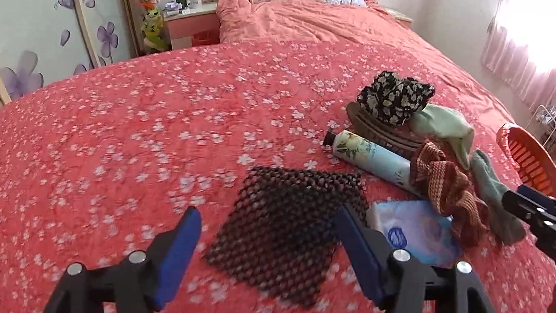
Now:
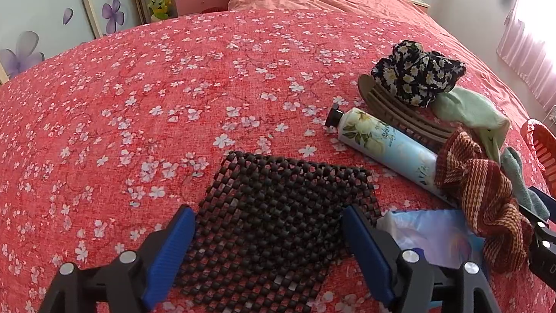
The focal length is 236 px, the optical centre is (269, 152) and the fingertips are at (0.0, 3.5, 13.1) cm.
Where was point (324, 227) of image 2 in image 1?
[328, 219]
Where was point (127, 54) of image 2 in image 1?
[144, 83]
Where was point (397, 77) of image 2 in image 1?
[378, 102]
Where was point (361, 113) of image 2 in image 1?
[349, 133]
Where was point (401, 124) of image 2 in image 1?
[382, 140]
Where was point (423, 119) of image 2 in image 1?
[400, 134]
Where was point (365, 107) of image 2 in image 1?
[352, 128]
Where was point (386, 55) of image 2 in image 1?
[369, 82]
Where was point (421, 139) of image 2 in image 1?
[398, 151]
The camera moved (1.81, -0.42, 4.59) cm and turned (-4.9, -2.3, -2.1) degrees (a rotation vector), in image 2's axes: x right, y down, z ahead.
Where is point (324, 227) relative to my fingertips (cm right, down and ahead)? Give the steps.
Match in image 1: (328, 219)
Lens distortion: small
With the camera's turn undone = (328, 219) rotated by (4.9, 2.3, 2.1) degrees = (335, 200)
Parallax in y = 200 − 227 = -27 px
Pixels from centre = 200 − 152 = 48 px
Depth = (focal length × move down − pixels from centre × move ahead) ÷ parallax = (236 × (-0.42) − 48 × 4.59) ÷ (-27) = (-99.12 − 220.32) ÷ (-27) = -319.44 ÷ (-27) = 11.8 cm
Right of the camera ≈ 2.9 cm
Down from the camera ≈ 4.0 cm
From the fingertips = (right, down, depth) − fingertips = (2.9, 4.0, 11.8) − (0.0, 3.5, 13.1) = (2.9, 0.5, -1.3) cm
Between the fingers? maybe
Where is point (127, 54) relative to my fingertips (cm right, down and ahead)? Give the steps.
Match in image 1: (144, 83)
Lens distortion: too large to triangulate
Depth by eye ≈ 23.6 cm
Right of the camera ≈ -17.7 cm
Down from the camera ≈ -12.2 cm
From the fingertips = (right, down, depth) − fingertips = (-17.7, -12.2, 23.6) − (0.0, 3.5, 13.1) = (-17.7, -15.7, 10.5) cm
Between the fingers? no
